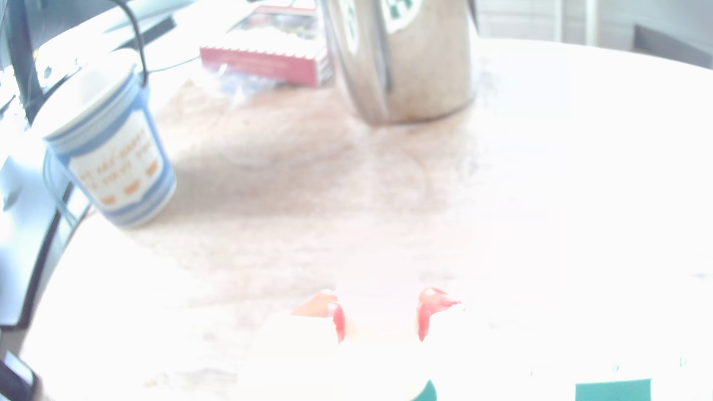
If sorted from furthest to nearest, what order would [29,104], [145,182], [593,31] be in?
[593,31], [29,104], [145,182]

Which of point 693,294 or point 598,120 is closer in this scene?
point 693,294

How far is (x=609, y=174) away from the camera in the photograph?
0.750 feet

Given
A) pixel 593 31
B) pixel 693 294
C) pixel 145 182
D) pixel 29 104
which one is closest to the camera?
pixel 693 294

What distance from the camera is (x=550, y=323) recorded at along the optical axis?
17.6cm

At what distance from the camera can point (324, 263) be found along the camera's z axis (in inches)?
8.63

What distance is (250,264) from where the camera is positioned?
225 millimetres

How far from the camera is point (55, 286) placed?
23.5cm

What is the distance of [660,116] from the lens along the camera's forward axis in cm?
25.9

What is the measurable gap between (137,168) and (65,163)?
0.05 metres

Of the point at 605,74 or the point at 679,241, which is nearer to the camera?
the point at 679,241

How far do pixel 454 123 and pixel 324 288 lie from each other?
135mm

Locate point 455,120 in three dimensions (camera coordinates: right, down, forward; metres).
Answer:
(0.051, -0.056, 0.280)

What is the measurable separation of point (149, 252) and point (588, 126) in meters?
0.28

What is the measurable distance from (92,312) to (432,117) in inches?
9.65

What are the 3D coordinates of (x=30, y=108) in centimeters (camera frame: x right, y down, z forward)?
(-50.6, -14.9, 46.0)

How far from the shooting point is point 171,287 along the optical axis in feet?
0.73

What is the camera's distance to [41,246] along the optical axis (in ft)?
0.84

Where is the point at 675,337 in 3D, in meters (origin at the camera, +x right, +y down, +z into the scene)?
(0.136, 0.058, 0.155)

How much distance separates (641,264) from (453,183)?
0.367 feet

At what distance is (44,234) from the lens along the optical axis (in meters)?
0.27

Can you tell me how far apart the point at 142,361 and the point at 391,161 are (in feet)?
0.59

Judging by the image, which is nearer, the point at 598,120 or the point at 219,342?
the point at 219,342
